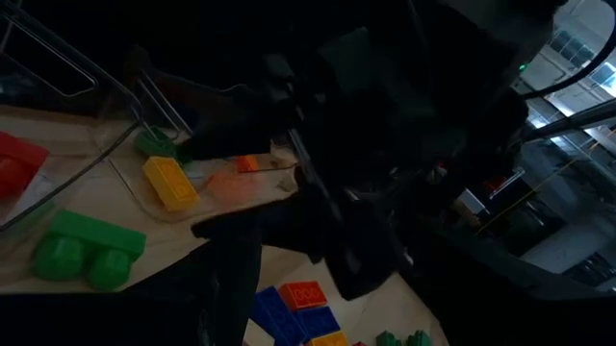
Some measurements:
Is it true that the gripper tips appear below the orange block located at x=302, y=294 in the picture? no
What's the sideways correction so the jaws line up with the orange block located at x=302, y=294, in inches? 0.8 in left
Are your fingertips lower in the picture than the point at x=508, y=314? no
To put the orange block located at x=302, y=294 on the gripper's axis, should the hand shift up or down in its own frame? down
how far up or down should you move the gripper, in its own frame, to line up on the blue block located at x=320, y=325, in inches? 9.1 in down
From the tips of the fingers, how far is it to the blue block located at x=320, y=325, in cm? 29.4 cm
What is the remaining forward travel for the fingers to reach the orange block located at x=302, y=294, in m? 0.209 m
